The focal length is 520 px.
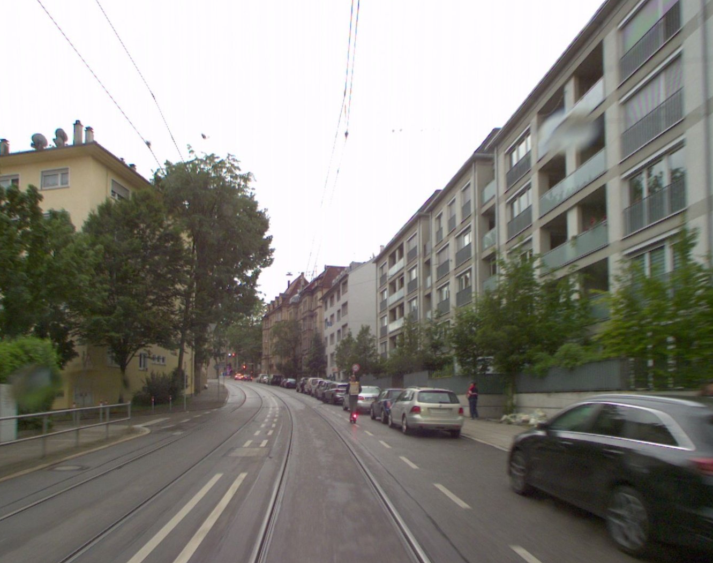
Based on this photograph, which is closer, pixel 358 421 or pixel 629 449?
pixel 629 449

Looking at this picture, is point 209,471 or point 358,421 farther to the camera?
point 358,421

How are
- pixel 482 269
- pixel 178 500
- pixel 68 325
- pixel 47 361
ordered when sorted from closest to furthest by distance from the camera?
pixel 178 500
pixel 47 361
pixel 68 325
pixel 482 269

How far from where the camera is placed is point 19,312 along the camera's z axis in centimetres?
2047

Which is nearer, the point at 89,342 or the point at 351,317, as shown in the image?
the point at 89,342

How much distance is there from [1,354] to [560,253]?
22.1 metres

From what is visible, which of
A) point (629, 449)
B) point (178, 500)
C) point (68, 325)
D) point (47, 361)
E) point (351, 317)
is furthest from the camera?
point (351, 317)

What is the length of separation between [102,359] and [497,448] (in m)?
28.8

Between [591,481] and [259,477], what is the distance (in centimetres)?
482

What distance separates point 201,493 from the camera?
664 centimetres

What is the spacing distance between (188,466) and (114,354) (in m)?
29.7

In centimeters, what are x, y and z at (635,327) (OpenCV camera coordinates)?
(778, 137, 1538)

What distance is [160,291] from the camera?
3590 centimetres

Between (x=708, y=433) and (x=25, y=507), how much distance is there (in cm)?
728

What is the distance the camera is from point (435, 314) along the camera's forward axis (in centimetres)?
4131

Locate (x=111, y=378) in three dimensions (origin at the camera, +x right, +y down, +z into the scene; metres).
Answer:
(-16.84, 6.47, 33.60)

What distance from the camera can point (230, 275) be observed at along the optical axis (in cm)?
3789

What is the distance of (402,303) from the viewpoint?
5110 cm

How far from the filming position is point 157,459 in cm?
969

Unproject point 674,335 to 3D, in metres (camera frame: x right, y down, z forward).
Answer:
(8.46, 1.53, 14.69)

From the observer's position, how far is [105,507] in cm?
590

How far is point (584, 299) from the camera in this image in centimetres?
2223

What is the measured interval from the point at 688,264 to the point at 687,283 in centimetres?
50
